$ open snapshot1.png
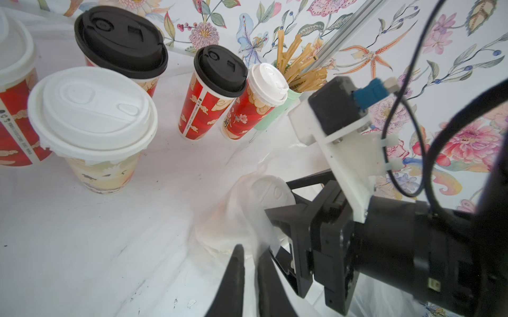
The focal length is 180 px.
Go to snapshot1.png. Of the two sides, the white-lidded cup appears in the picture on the left.
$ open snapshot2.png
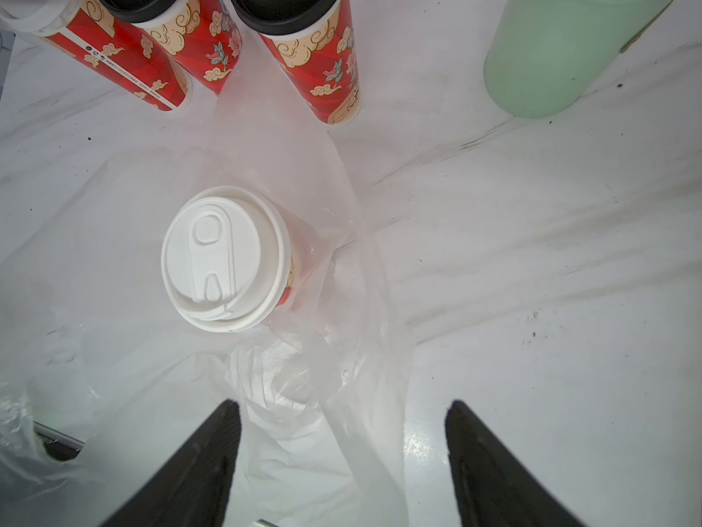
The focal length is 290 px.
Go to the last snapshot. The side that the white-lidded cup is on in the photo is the left.
